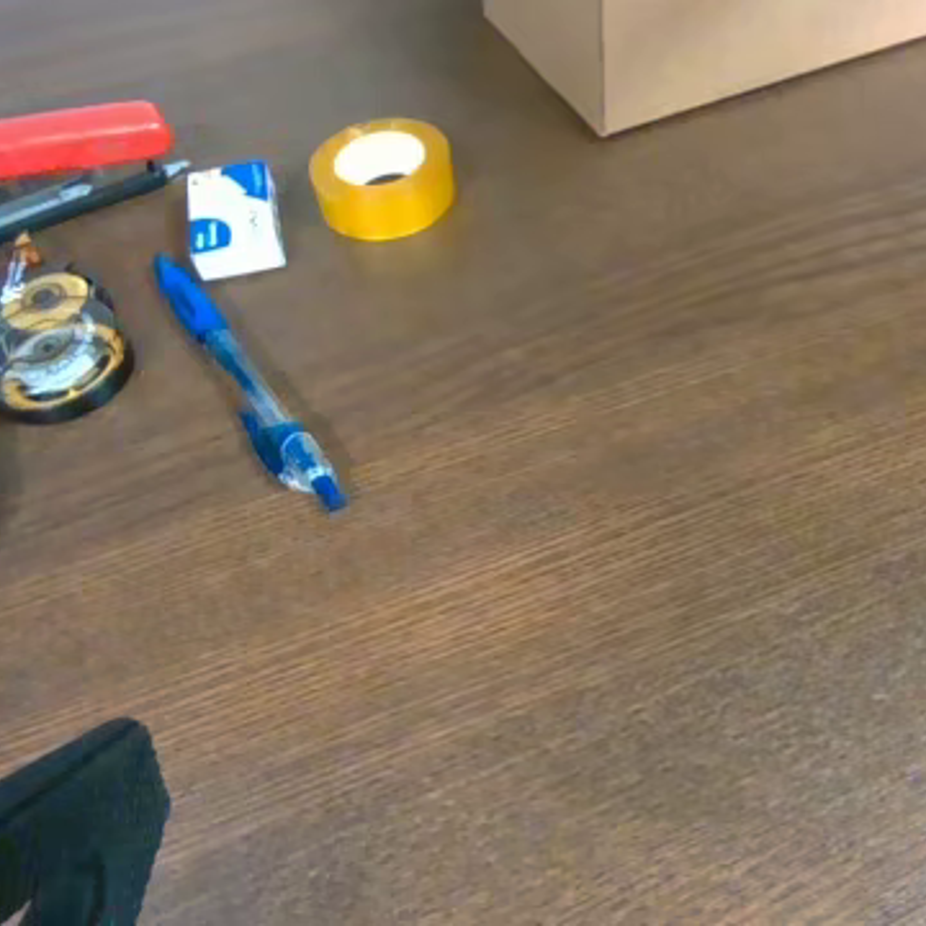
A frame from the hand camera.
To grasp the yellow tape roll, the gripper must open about 2 in.
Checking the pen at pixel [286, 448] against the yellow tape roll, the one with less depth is the pen.
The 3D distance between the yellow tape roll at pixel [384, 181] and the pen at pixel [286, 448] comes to 5 in.
